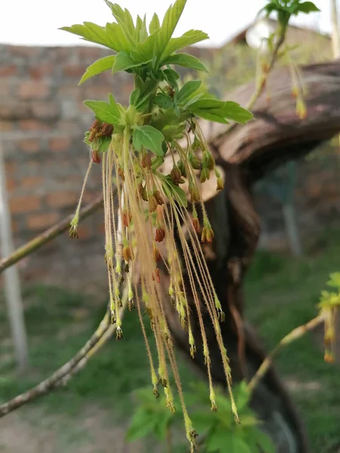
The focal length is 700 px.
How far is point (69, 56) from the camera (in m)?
4.894
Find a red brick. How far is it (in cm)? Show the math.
Location: (33, 90)
Endpoints: (18, 90), (50, 90)
Span in pixels = 50 - 18 = 32 px
Physical span ≈ 22.0 cm
Distance from the camera = focal length × physical span / span in pixels = 700 × 22.0 / 32 = 481.2 cm
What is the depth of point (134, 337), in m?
4.281
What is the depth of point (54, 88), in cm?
491.3
